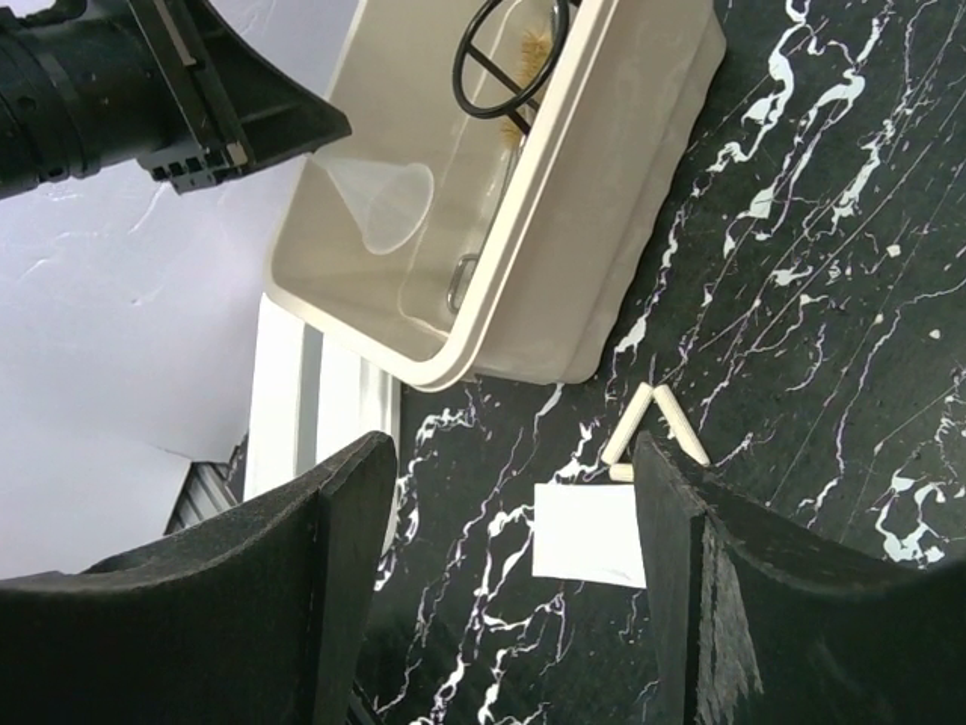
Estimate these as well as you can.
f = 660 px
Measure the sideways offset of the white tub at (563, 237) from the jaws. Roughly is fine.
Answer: 2 cm right
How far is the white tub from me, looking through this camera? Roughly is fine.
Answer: Around 34 cm
